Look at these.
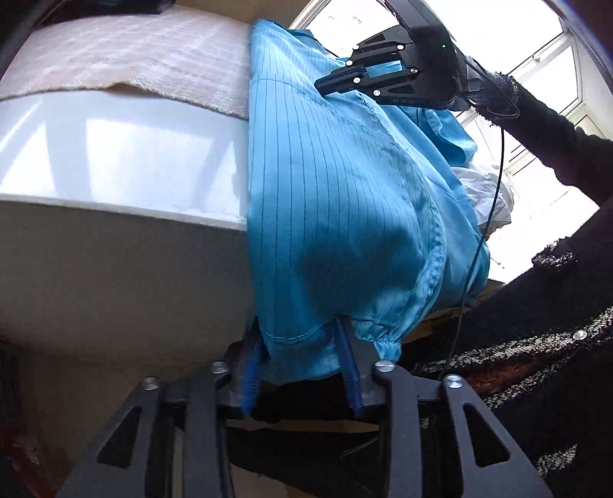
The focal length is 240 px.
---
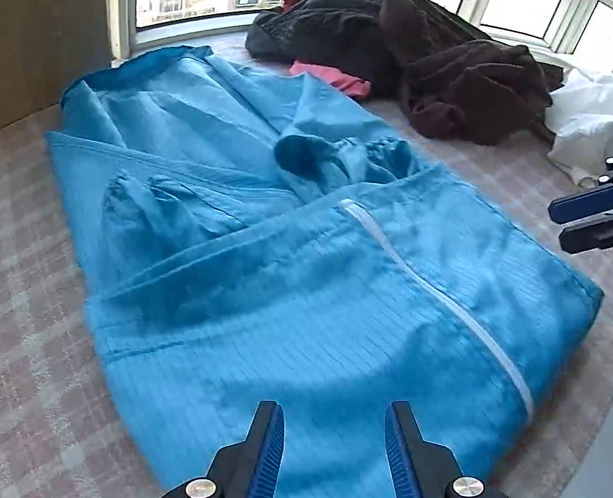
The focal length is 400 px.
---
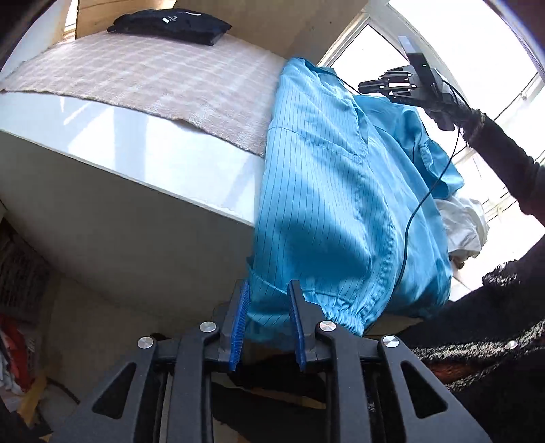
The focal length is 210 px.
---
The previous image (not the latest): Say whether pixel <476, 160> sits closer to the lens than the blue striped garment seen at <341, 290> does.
No
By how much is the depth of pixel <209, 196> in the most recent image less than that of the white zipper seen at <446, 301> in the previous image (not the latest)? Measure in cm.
8.4
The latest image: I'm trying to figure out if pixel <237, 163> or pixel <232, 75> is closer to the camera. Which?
pixel <237, 163>
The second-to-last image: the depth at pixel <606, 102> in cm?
36.4
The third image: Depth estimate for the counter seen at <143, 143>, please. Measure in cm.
12.5
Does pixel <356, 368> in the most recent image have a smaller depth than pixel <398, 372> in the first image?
Yes
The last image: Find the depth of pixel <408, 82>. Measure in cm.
22.7
